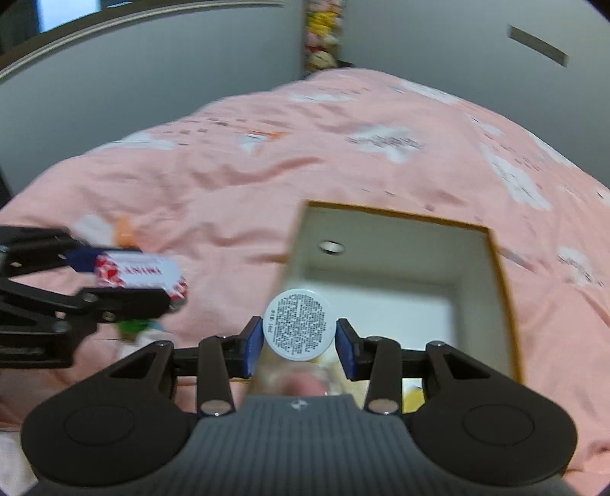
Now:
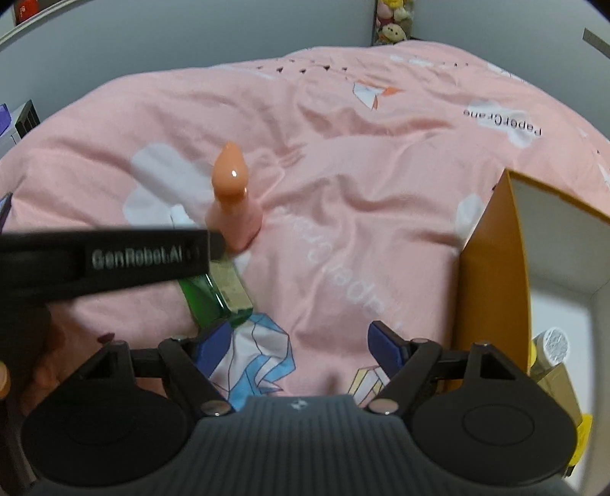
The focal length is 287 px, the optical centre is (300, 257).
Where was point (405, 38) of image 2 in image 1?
[332, 64]
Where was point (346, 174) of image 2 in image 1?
[210, 222]
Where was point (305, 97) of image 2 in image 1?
[195, 159]
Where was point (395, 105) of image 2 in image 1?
[275, 150]
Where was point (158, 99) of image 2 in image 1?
[86, 181]
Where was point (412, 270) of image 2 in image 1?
[251, 285]
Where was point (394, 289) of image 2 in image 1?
[235, 299]
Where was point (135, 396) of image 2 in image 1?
on the gripper
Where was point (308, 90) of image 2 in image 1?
[199, 151]
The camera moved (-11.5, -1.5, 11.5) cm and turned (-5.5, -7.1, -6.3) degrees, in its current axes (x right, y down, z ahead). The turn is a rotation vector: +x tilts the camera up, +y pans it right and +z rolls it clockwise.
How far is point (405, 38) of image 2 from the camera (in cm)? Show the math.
In image 1: (332, 64)
Lens distortion: too large to triangulate
Estimated depth ≈ 152.5 cm
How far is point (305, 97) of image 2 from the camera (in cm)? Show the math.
In image 1: (195, 159)
Lens distortion: too large to triangulate
Estimated depth ≈ 34.9 cm
